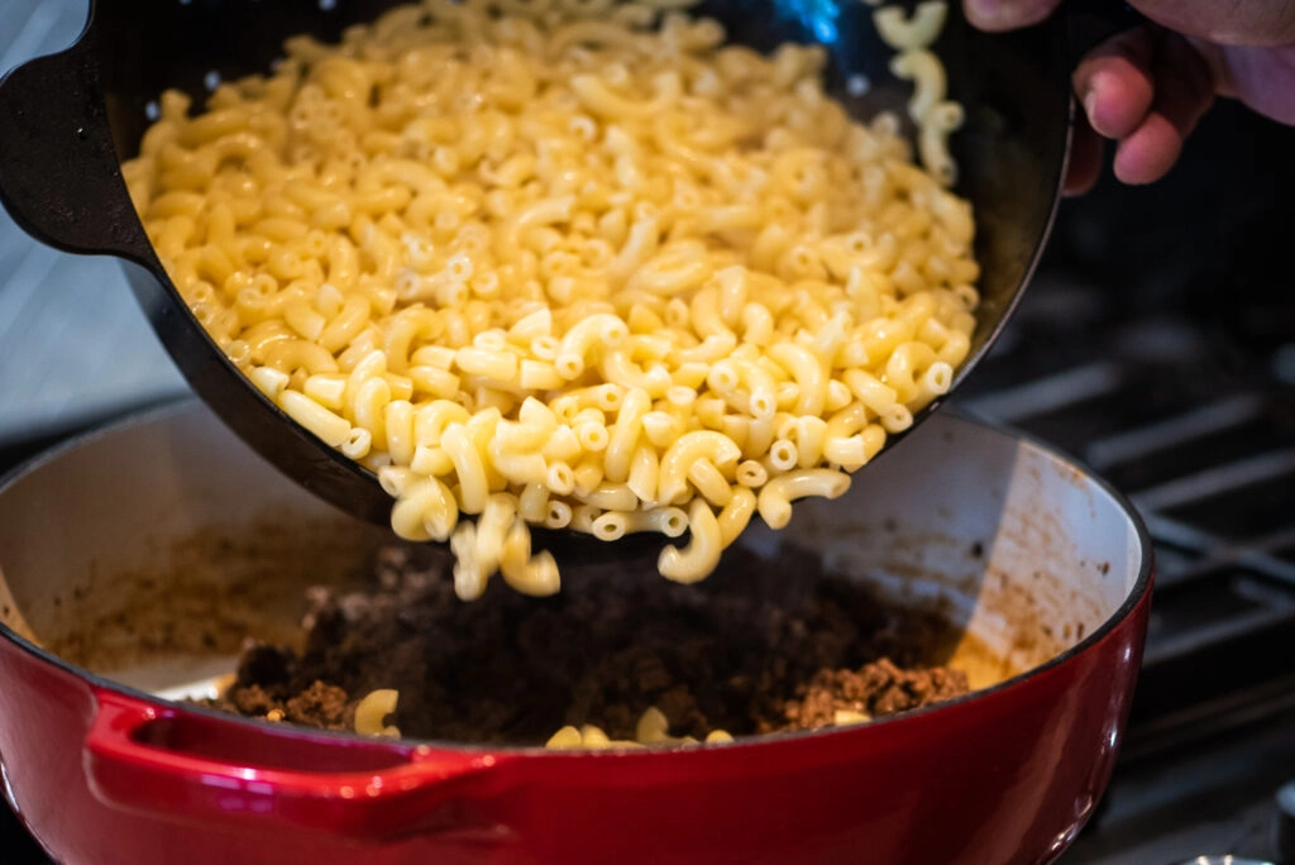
1. Compute the depth of the pot handle near (283,775) in camera coordinates. Give it in m. Digits only.
0.457
2. Length of the straight line joining the pot handle near (283,775) and point (402,473) in m? Digits only.
0.136
3. camera to point (397,668) distance pls
Give it in m. Digits only.
0.646
4. What's the distance to point (33,509) from the camera position in m? Digits only.
0.619
